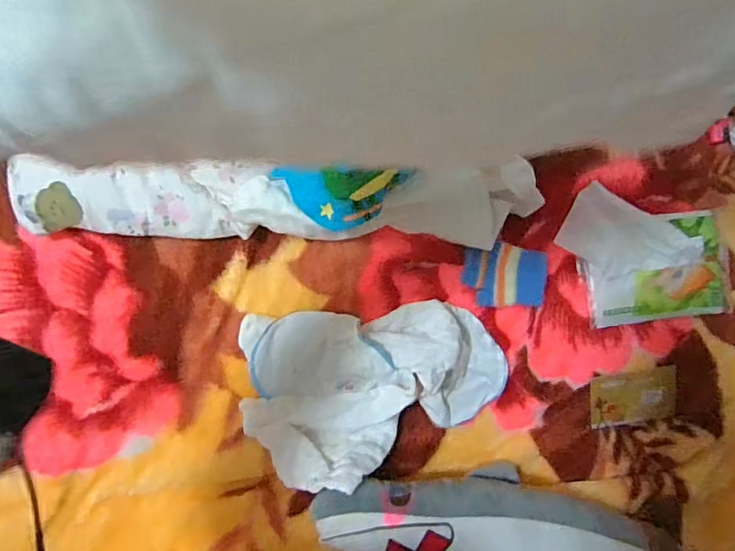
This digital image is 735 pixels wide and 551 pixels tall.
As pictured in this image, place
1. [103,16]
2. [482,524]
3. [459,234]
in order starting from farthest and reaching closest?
[459,234] > [482,524] > [103,16]

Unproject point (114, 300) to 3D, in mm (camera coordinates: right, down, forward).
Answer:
(-229, 23, 493)

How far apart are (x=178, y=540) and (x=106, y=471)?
92 millimetres

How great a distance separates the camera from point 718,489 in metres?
0.525

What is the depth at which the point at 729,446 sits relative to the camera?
1.721ft

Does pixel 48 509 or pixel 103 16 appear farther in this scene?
pixel 48 509

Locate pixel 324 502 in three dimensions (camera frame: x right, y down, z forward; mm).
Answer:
(-34, 188, 433)

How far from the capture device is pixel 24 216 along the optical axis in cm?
45.7

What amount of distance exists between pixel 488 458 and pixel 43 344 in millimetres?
427

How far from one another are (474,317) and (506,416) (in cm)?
10.9

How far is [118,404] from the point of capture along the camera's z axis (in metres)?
0.503

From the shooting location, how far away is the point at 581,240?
0.480 metres

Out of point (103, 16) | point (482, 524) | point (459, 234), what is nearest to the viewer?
point (103, 16)

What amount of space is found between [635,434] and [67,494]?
1.770ft

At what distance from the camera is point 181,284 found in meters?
0.487

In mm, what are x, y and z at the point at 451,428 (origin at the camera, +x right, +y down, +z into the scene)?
(84, 151, 508)

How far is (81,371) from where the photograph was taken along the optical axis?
1.624 ft

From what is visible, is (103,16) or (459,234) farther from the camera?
(459,234)

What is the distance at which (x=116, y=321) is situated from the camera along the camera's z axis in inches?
19.44

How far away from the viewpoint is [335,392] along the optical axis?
1.564 feet

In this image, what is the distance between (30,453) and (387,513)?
32.9 cm

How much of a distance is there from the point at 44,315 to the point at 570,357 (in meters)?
0.488

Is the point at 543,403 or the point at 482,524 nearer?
the point at 482,524
